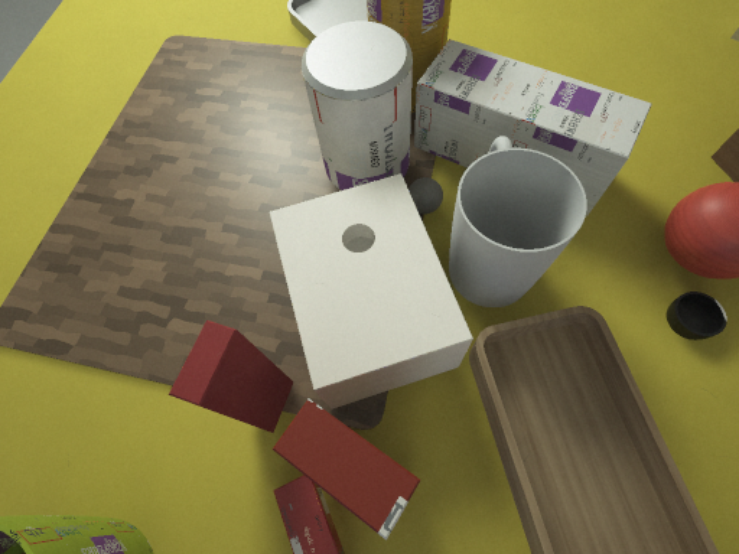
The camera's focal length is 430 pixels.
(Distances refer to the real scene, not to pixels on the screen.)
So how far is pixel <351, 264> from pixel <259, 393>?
About 9.2 centimeters
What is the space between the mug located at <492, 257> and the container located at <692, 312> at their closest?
About 9.3 centimeters
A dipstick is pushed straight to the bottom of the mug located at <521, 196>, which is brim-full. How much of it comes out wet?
About 9.4 centimeters
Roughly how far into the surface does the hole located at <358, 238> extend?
About 1.6 centimeters
